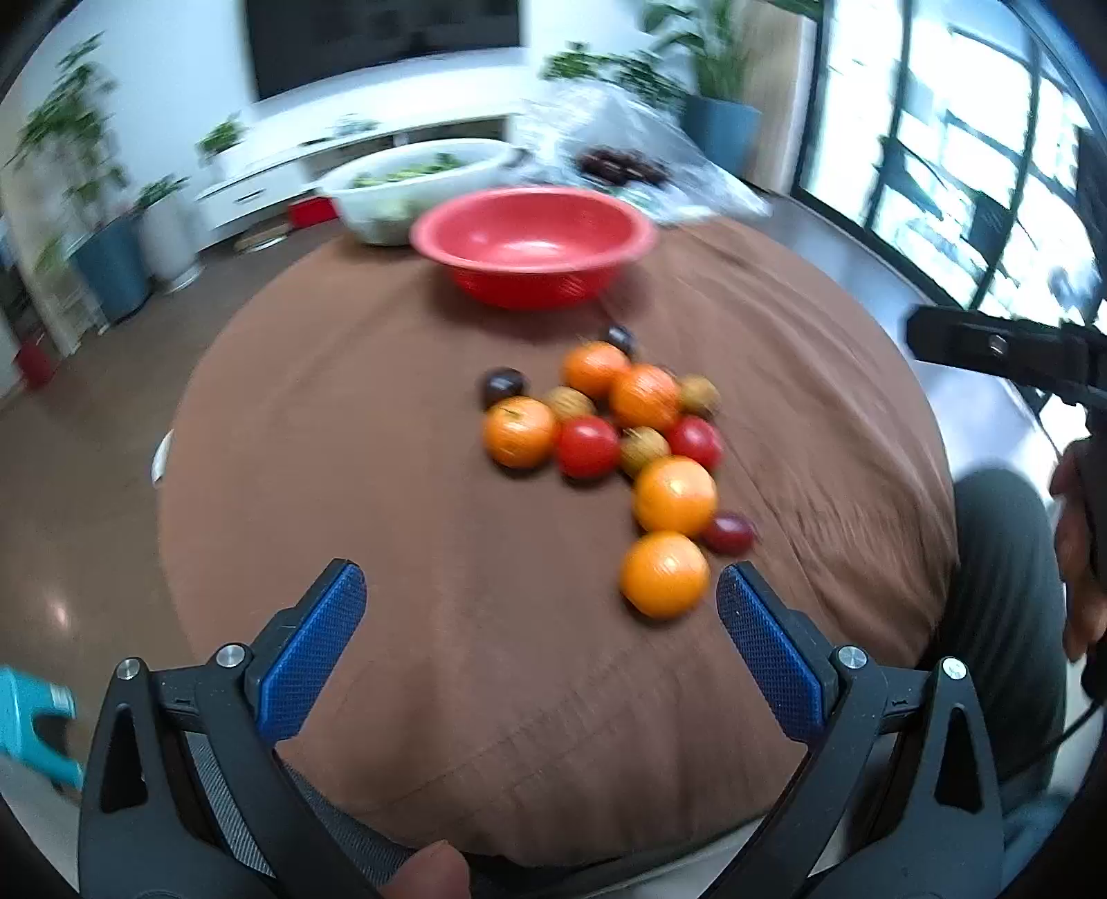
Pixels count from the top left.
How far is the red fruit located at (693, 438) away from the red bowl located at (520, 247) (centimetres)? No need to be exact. 28 centimetres
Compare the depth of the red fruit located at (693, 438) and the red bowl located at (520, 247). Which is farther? the red bowl
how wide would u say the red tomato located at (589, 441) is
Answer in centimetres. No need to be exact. 3 centimetres
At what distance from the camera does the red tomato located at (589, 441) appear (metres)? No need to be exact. 0.21 metres
